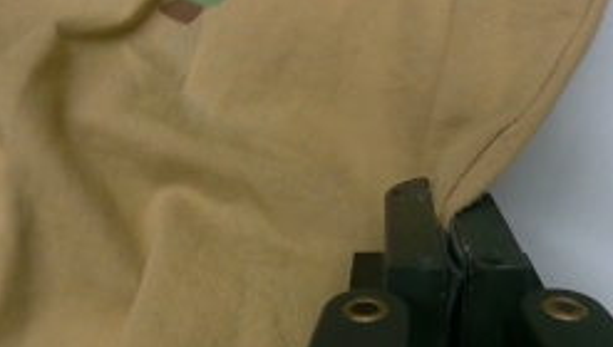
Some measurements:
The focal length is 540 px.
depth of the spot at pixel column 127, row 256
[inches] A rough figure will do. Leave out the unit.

6

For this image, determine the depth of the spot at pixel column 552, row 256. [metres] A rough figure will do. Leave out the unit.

0.11

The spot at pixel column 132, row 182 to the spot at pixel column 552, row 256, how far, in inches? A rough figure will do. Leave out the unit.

4

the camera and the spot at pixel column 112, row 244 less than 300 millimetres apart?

yes

